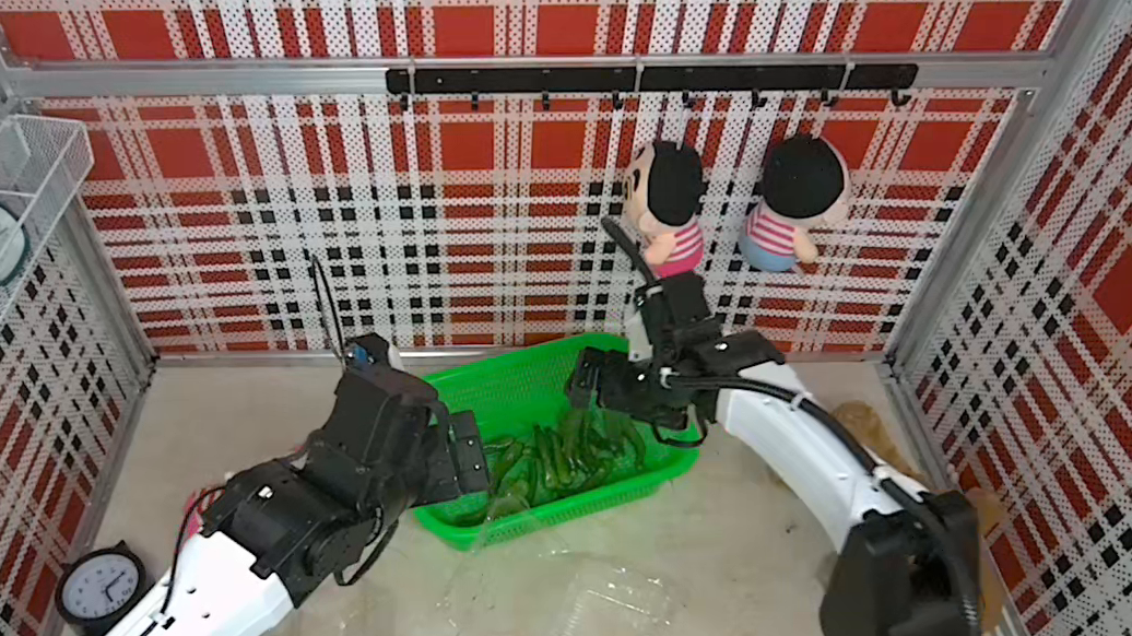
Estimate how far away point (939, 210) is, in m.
1.084
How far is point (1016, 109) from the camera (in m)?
0.964
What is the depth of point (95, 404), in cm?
116.0
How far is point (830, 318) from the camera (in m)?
1.237
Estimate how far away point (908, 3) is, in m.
0.875
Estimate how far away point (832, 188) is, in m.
0.937
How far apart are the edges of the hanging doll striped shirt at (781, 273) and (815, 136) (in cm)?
16.4
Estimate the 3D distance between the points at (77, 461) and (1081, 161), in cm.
130.2
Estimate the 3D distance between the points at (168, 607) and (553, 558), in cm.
56.4
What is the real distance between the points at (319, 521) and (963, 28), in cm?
90.7
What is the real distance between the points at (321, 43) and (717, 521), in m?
0.747
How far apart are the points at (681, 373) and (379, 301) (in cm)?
64.0
